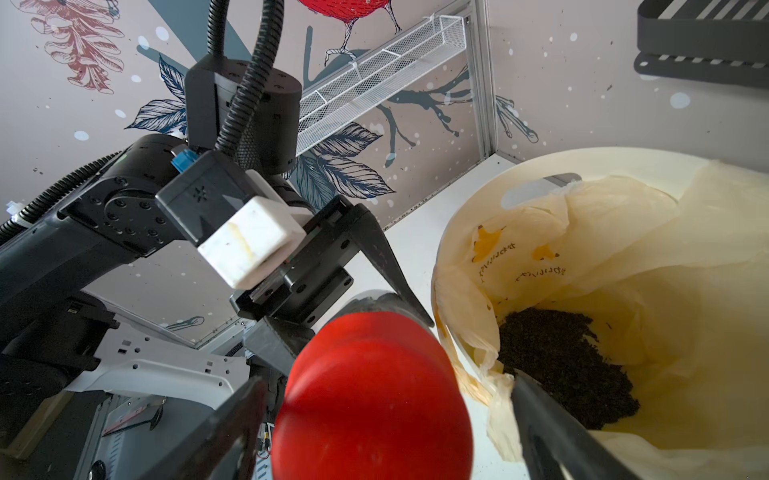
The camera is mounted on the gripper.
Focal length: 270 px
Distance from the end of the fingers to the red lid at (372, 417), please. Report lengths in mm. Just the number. 19
